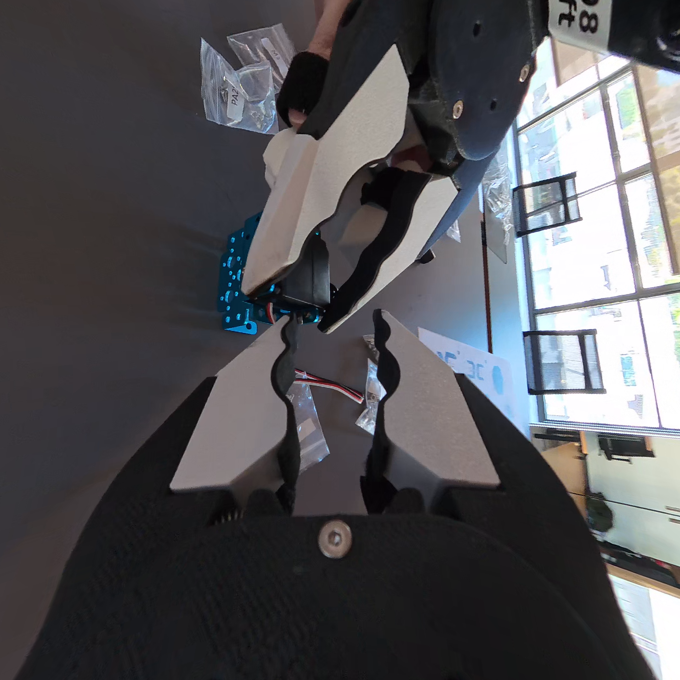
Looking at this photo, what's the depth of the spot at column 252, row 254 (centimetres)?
Approximately 11.6 centimetres

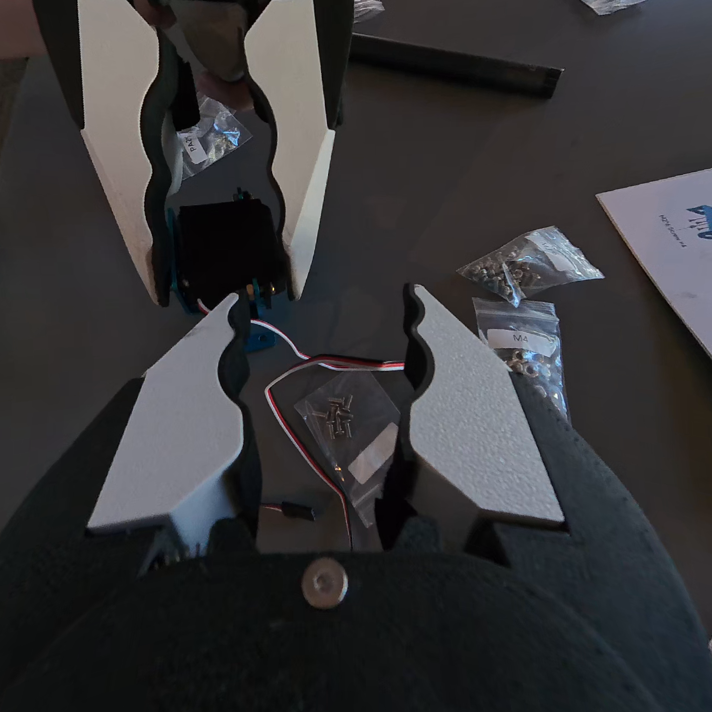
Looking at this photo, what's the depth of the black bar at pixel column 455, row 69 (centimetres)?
Approximately 23.9 centimetres

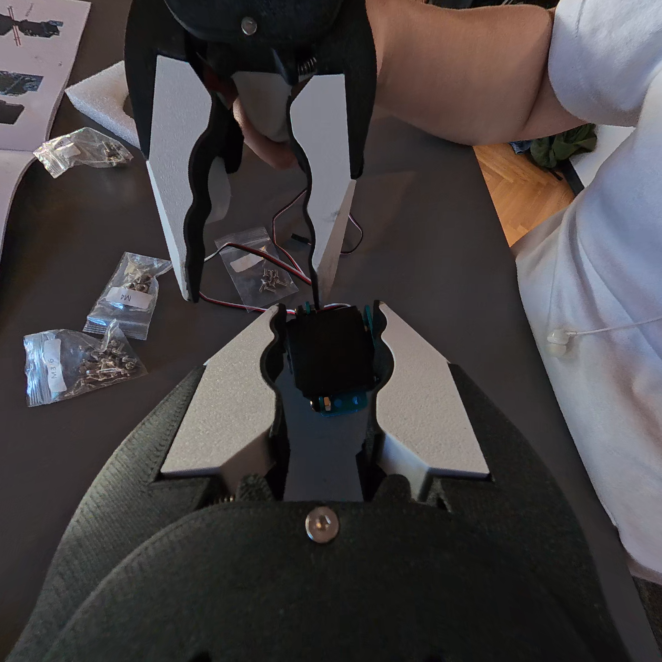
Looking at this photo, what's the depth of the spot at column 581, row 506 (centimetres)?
Approximately 19.0 centimetres

